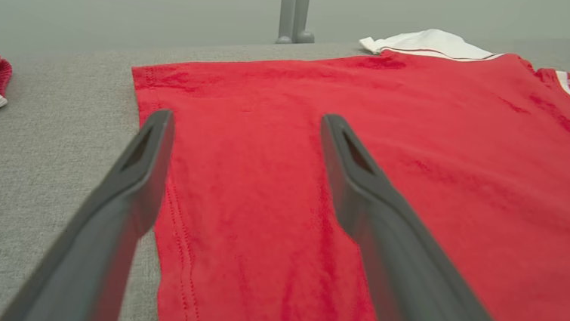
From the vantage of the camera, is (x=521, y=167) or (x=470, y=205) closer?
(x=470, y=205)

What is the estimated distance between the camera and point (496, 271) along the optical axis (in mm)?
222

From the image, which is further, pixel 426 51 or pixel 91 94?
pixel 426 51

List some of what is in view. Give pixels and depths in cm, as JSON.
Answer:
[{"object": "garment", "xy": [433, 184], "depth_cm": 26.0}]

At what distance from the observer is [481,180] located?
0.862 feet

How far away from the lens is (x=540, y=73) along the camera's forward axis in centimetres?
40.3

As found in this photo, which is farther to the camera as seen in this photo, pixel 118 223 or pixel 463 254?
pixel 463 254

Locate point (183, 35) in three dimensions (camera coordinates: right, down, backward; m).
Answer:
(-0.196, -0.243, -0.684)

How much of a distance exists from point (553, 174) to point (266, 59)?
26.8cm

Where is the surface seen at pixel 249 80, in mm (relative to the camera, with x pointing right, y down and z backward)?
(-32, -74, -336)

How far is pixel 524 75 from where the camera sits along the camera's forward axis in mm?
379

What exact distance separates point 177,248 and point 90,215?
138 millimetres

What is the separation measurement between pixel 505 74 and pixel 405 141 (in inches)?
7.12

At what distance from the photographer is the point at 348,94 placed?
13.27 inches

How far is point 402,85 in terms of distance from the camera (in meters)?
0.360

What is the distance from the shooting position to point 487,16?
88.2 centimetres

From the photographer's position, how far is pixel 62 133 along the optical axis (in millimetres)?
264
